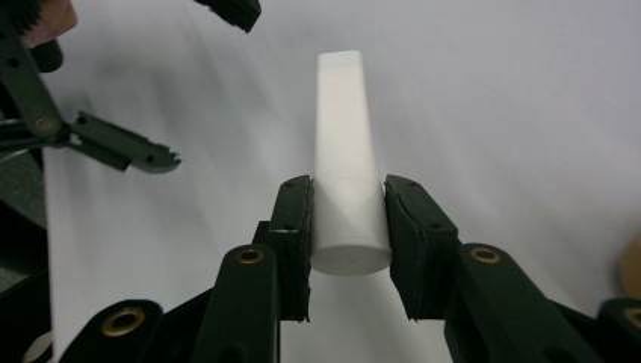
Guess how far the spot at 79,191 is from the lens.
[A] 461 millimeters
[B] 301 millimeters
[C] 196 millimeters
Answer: [C] 196 millimeters
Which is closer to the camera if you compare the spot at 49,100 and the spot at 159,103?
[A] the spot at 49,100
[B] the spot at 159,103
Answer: [A] the spot at 49,100
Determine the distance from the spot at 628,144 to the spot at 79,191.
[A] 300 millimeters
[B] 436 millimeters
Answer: [A] 300 millimeters
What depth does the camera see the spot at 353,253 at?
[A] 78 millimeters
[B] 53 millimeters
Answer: [A] 78 millimeters
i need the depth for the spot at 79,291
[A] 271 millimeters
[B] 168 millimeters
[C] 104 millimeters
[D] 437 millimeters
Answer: [B] 168 millimeters
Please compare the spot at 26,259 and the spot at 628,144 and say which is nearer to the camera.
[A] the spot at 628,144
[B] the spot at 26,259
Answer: [A] the spot at 628,144
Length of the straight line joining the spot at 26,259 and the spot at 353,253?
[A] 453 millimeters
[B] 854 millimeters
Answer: [A] 453 millimeters
